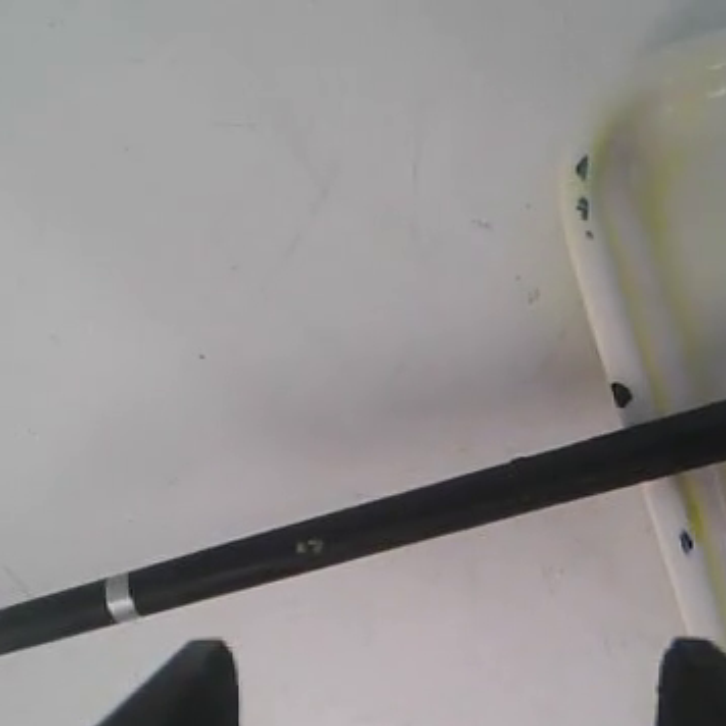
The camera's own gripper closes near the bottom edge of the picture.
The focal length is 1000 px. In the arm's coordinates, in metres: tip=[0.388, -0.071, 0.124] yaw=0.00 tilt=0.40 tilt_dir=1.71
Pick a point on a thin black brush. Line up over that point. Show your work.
Thin black brush: at (459, 498)
Spot straight below the gripper: (469, 603)
Error right in the image ≈ -0.002 m
Error up in the image ≈ 0.024 m
Image right, in the arm's axes = (cos(yaw), sin(yaw)) = (cos(0.00), sin(0.00)) = (1.000, 0.000)
Image up, in the arm's axes = (-sin(yaw), cos(yaw)) = (0.000, 1.000)
Move = error right × image right + error up × image up = -0.002 × (1.000, 0.000) + 0.024 × (0.000, 1.000) = (-0.002, 0.024) m
New position = tip + move = (0.388, -0.071) + (-0.002, 0.024) = (0.386, -0.047) m
Distance to move = √((-0.002)² + 0.024²) = 0.024 m
Lined up before the move (within 0.02 m)? 0.024 ≥ 0.02, so no
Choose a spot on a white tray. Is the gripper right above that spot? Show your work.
White tray: at (635, 410)
Spot straight below the gripper: (469, 603)
Error right in the image ≈ 0.035 m
Error up in the image ≈ 0.042 m
Image right, in the arm's axes = (cos(yaw), sin(yaw)) = (cos(0.00), sin(0.00)) = (1.000, 0.000)
Image up, in the arm's axes = (-sin(yaw), cos(yaw)) = (0.000, 1.000)
Move = error right × image right + error up × image up = 0.035 × (1.000, 0.000) + 0.042 × (0.000, 1.000) = (0.035, 0.042) m
New position = tip + move = (0.388, -0.071) + (0.035, 0.042) = (0.423, -0.029) m
Distance to move = √(0.035² + 0.042²) = 0.055 m
Lined up (within 0.02 m)? 0.055 ≥ 0.02, so no
